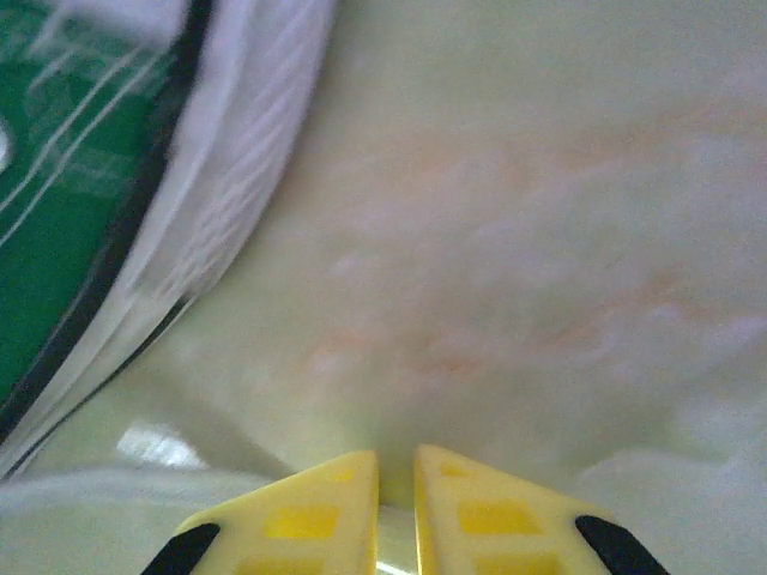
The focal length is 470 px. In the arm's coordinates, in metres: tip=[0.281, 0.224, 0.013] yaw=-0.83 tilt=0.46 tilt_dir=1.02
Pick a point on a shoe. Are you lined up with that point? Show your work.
Shoe: pixel (152, 114)
Where the gripper would land: (397, 465)
Error right in the picture: about -0.028 m
Error up in the picture: about 0.061 m
Picture right, in the arm's axes = (cos(yaw), sin(yaw)) = (cos(-0.83), sin(-0.83)) = (0.675, -0.738)
Picture up, in the arm's axes = (-sin(yaw), cos(yaw)) = (0.738, 0.675)
Move = error right * picture right + error up * picture up = -0.028 * (0.675, -0.738) + 0.061 * (0.738, 0.675) = (0.026, 0.062) m
New position = tip + move = (0.281, 0.224) + (0.026, 0.062) = (0.307, 0.286) m
Length of the move = sqrt(0.026^2 + 0.062^2) = 0.067 m
Lined up (within 0.02 m)? 0.067 >= 0.02, so no
